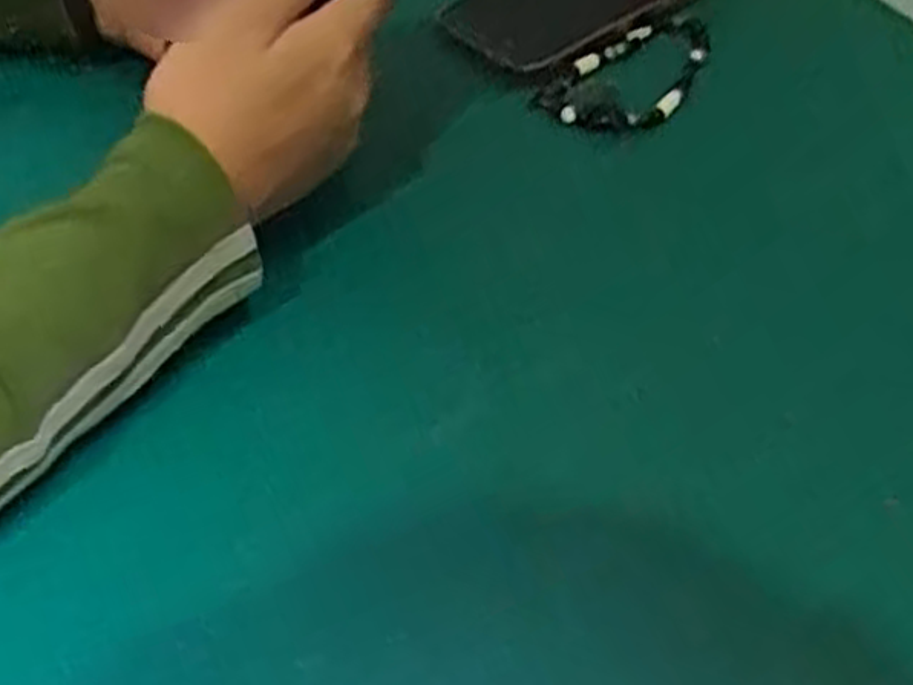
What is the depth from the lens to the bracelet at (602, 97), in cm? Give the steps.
Edges: (538, 111), (706, 25)
Actual size across the view ≈ 9.8 cm
Size in the image = sqrt((706 - 538)^2 + (111 - 25)^2) = 189 px
Focal length ≈ 1100 px
Distance = focal length * actual size / size in the image = 1100 * 9.8 / 189 = 57.0 cm
